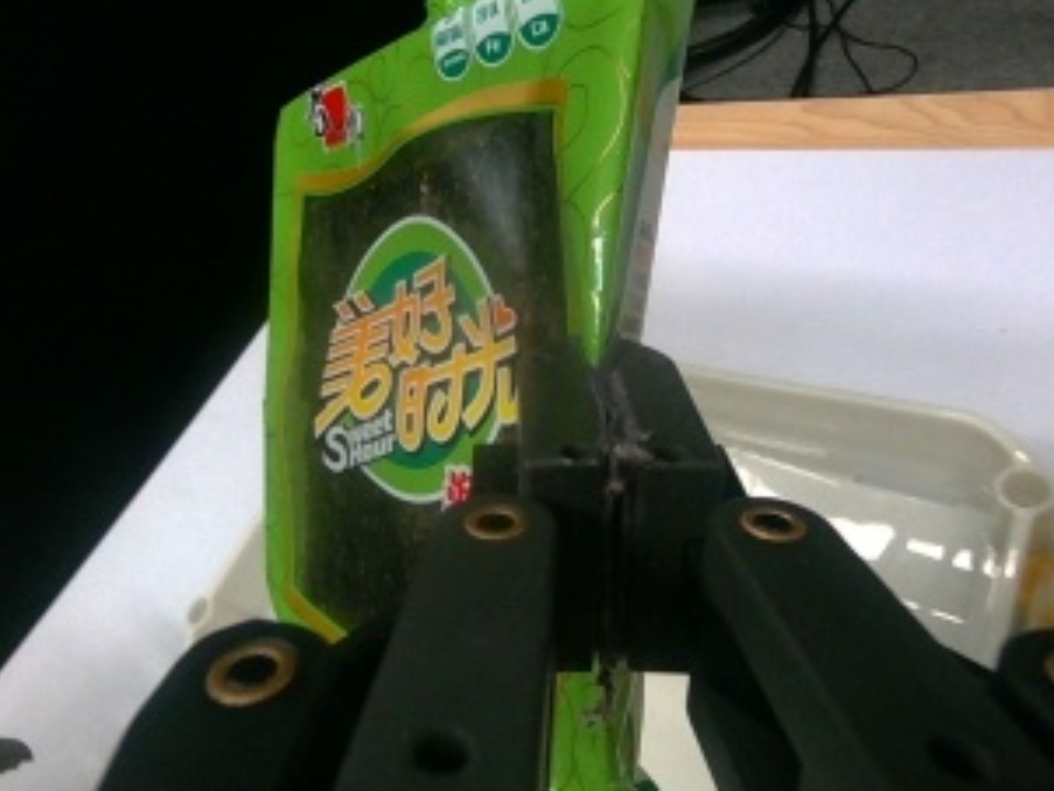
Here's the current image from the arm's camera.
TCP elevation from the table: 20.4 centimetres
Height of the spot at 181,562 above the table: 0.0 centimetres
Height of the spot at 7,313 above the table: 10.0 centimetres
